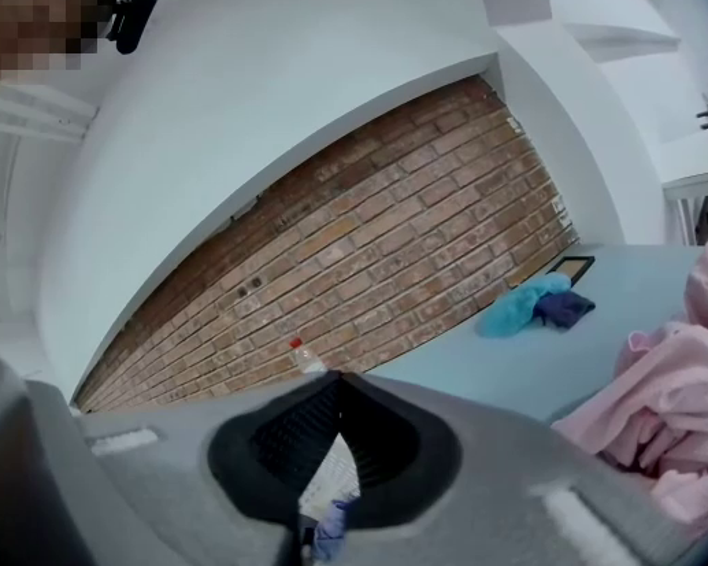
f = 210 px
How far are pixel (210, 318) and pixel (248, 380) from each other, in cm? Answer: Roughly 28.4 centimeters.
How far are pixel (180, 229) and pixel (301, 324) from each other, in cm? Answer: Roughly 50.1 centimeters.
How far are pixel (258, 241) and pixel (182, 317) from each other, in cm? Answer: Roughly 50.0 centimeters.
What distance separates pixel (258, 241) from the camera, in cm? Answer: Roughly 63.1 centimeters.
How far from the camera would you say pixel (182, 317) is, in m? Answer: Roughly 0.706 meters.
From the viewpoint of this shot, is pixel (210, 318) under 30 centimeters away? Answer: No.
